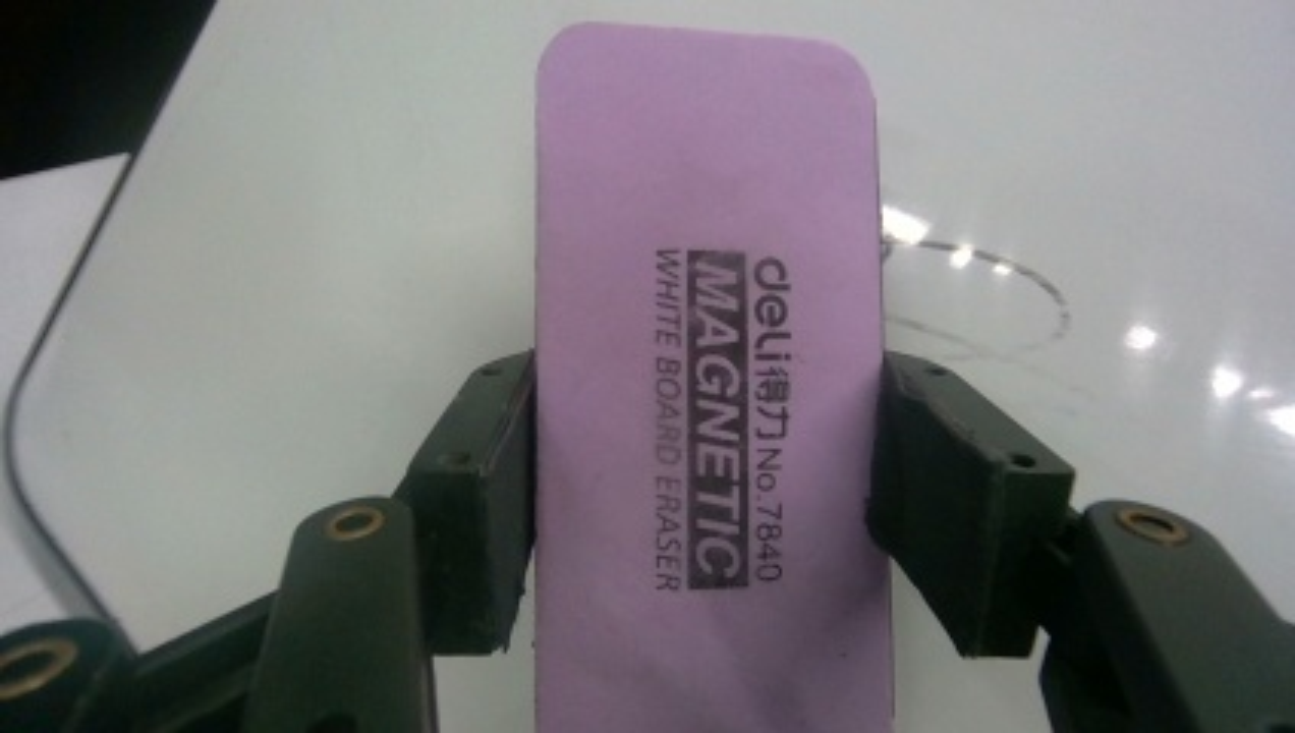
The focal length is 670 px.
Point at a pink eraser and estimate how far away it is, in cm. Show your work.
Pixel: (713, 584)
Opposite edges: (539, 378), (878, 378)
Span in pixels = 878 - 539 = 339 px
Actual span ≈ 4.8 cm
Distance from the camera = focal length * actual span / span in pixels = 670 * 4.8 / 339 = 9.5 cm
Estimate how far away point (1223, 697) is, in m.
0.047
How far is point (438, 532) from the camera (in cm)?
7.0
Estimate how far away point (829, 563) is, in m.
0.093
